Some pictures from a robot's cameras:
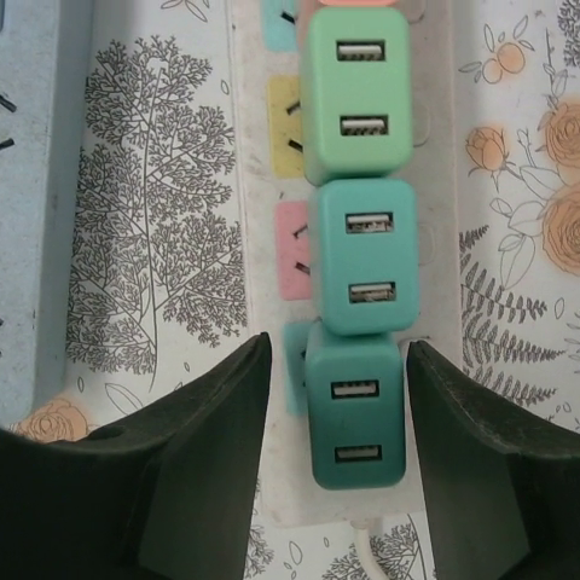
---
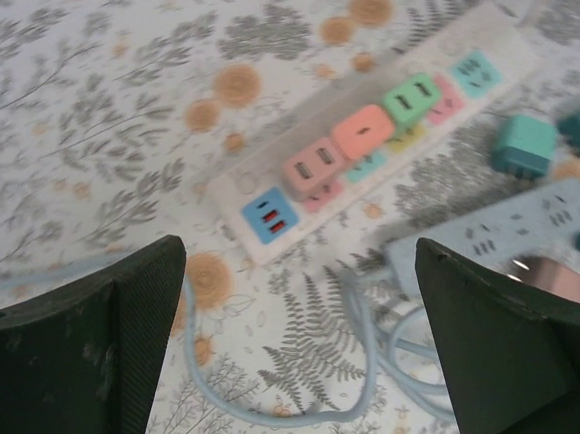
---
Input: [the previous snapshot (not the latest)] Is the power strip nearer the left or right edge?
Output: left
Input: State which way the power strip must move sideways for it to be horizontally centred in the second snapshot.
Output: left
